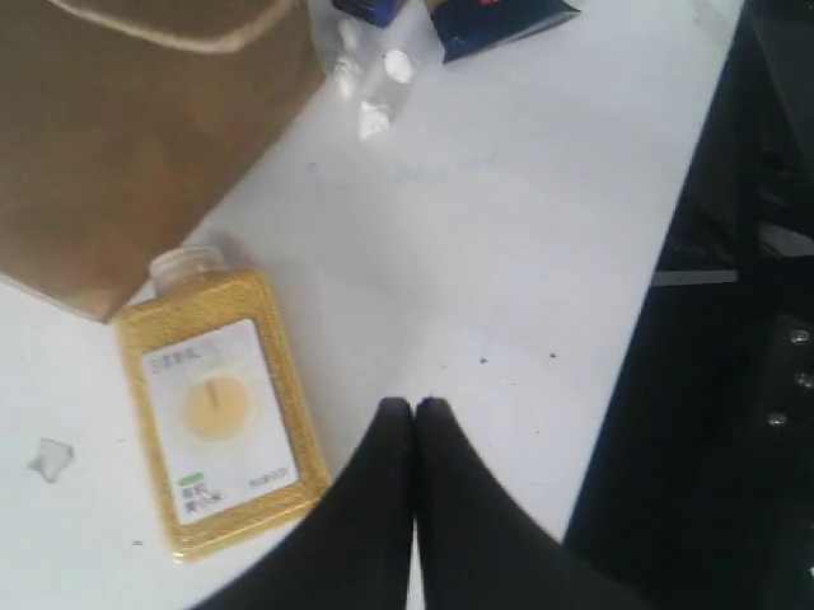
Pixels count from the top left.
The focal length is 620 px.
Prompt: In this image, is the bag at (140, 107) less than 12 centimetres from the tips of the fingers? Reply YES or NO.
Response: NO

